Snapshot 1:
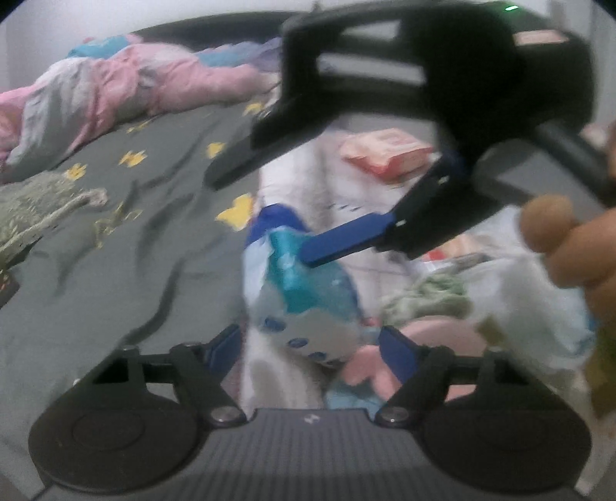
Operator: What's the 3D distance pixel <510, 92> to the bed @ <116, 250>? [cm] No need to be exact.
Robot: 32 cm
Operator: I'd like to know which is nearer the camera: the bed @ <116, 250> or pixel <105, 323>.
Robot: Pixel <105, 323>
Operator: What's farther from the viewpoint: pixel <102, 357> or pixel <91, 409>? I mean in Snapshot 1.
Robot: Pixel <102, 357>
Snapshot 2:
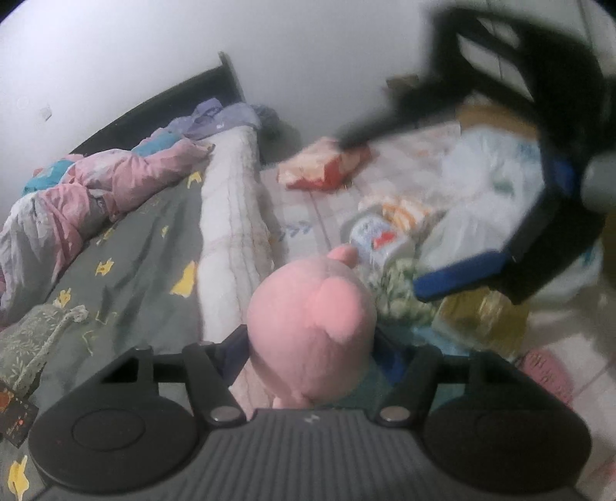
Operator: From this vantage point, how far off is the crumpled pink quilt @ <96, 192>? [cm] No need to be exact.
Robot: 71 cm
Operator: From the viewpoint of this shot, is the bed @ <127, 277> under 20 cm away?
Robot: No
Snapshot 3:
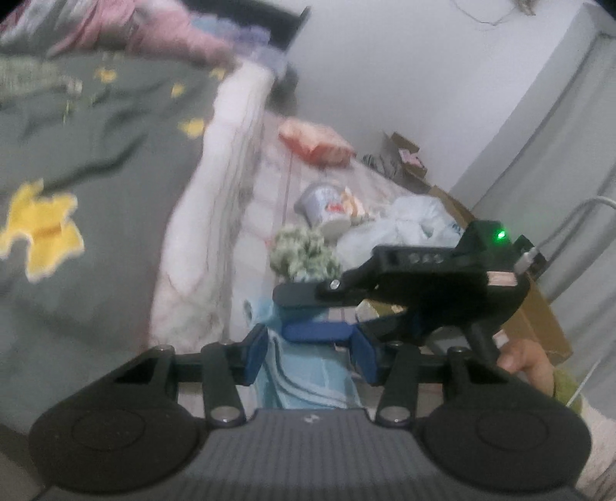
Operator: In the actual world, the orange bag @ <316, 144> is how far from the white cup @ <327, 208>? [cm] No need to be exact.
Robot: 24 cm
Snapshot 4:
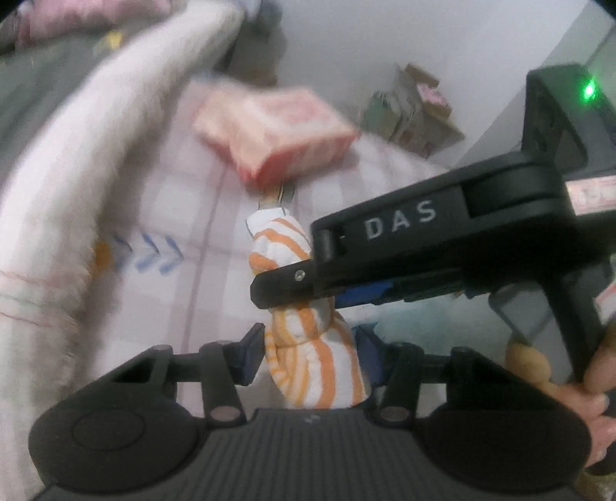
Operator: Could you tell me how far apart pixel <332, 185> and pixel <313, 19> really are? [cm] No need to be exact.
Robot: 147 cm
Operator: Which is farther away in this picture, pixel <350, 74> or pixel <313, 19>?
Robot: Pixel <350, 74>
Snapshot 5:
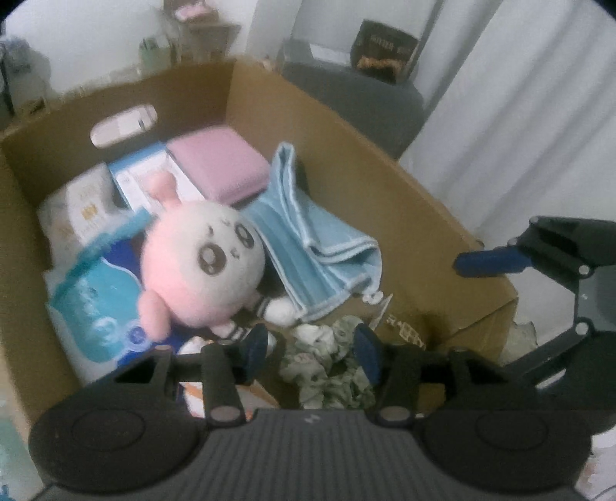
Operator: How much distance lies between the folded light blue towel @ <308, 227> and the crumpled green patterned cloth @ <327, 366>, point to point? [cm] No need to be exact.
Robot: 10 cm
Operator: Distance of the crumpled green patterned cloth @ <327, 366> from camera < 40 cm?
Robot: Yes
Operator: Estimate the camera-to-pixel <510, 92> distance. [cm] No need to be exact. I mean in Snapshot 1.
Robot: 7 cm
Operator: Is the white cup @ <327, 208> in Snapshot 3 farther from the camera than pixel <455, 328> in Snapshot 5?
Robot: Yes
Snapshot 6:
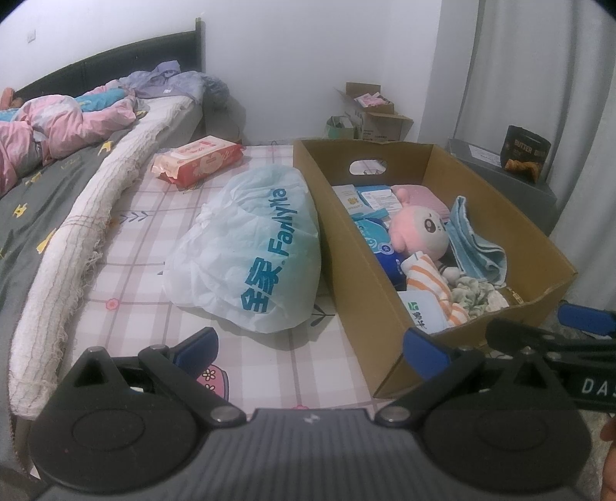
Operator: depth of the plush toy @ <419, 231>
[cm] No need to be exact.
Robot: 35 cm
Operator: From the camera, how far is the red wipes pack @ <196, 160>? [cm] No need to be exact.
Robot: 52 cm
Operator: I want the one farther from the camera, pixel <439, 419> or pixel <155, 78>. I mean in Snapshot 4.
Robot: Pixel <155, 78>
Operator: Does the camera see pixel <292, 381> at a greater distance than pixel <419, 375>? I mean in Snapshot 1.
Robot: Yes
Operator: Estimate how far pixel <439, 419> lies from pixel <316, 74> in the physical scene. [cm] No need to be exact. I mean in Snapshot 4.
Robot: 179 cm
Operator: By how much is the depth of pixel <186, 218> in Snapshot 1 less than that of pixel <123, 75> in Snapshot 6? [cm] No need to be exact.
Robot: 98 cm
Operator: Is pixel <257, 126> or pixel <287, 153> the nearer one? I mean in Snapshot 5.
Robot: Pixel <287, 153>
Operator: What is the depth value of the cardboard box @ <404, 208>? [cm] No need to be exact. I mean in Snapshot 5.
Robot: 22 cm
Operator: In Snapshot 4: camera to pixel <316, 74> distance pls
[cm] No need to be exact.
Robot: 144 cm
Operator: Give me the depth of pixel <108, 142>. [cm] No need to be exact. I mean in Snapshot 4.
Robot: 16 cm
